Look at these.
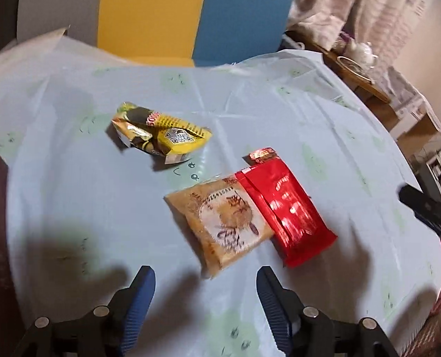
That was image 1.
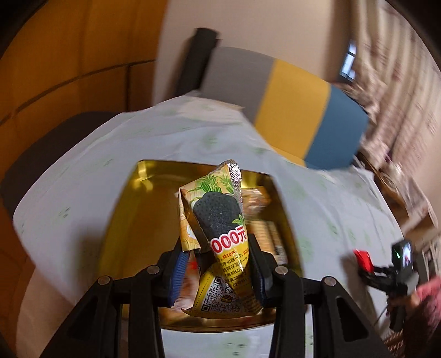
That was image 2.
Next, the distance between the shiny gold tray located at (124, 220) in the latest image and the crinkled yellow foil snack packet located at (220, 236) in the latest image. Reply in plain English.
Taking depth into account, the shiny gold tray located at (124, 220) in the latest image and the crinkled yellow foil snack packet located at (220, 236) in the latest image are 217 mm apart.
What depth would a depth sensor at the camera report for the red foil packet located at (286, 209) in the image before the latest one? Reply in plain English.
Measured from the camera, the red foil packet located at (286, 209) in the image before the latest one is 206 mm away.
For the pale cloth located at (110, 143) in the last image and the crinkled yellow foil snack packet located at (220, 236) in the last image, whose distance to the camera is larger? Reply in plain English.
Of the pale cloth located at (110, 143) in the last image and the crinkled yellow foil snack packet located at (220, 236) in the last image, the one with the larger depth is the pale cloth.
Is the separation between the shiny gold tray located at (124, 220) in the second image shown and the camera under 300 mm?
Yep
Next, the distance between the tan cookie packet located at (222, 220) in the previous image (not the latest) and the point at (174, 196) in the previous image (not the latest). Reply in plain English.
A string stretched from the tan cookie packet located at (222, 220) in the previous image (not the latest) to the point at (174, 196) in the previous image (not the latest) would measure 49 mm.
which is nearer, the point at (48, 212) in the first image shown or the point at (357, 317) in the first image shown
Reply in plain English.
Looking at the point at (48, 212) in the first image shown and the point at (357, 317) in the first image shown, what sits nearer the lens is the point at (48, 212) in the first image shown.
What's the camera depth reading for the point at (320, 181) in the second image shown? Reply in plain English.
The range from the camera to the point at (320, 181) in the second image shown is 493 mm.
